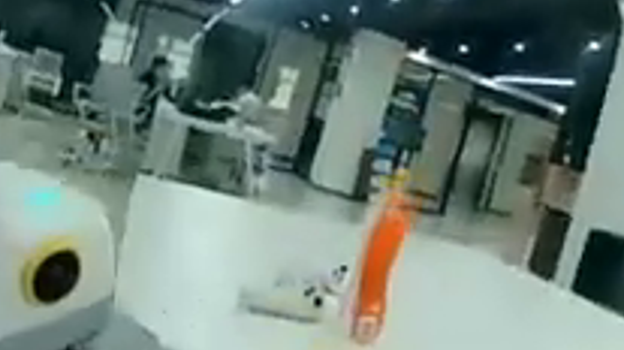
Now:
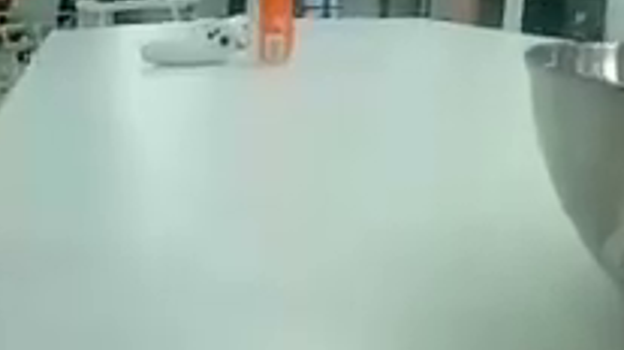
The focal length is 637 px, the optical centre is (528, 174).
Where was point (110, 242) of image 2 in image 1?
out of view
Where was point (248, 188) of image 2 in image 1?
out of view
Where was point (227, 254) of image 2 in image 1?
out of view
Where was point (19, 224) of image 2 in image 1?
out of view
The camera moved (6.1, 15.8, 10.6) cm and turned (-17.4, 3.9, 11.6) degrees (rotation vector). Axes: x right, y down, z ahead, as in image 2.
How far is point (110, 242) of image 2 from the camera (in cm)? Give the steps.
In image 1: out of view, so can't triangulate
Estimated depth ≈ 24.7 cm
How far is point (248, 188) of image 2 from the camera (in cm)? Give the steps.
In image 1: out of view, so can't triangulate
Estimated depth ≈ 33.9 cm
